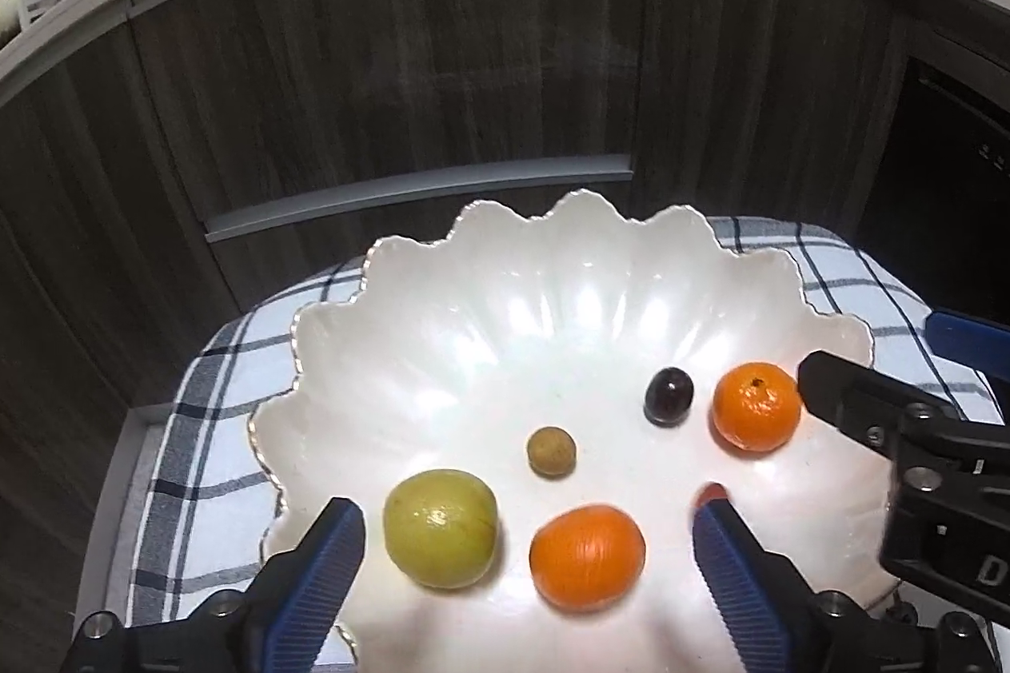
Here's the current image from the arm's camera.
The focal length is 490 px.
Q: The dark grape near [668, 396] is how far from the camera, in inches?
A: Around 9.3in.
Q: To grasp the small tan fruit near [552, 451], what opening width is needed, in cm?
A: Roughly 2.3cm.
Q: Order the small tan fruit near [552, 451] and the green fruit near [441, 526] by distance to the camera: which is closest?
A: The green fruit is in front.
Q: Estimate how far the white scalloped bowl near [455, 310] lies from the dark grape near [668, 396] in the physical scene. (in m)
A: Looks like 0.127m.
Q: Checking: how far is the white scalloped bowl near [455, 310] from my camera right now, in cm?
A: 27.5cm from the camera.
